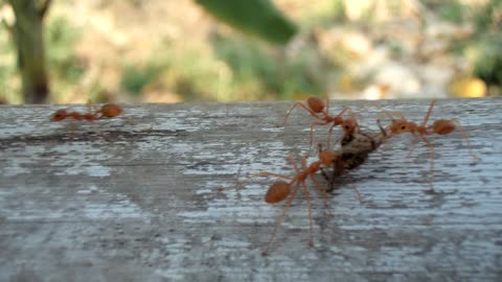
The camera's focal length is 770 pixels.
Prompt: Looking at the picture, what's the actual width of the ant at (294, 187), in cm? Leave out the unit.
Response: 0.8

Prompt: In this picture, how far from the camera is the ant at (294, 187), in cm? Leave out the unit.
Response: 8.7

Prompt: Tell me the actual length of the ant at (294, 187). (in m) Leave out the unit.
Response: 0.014

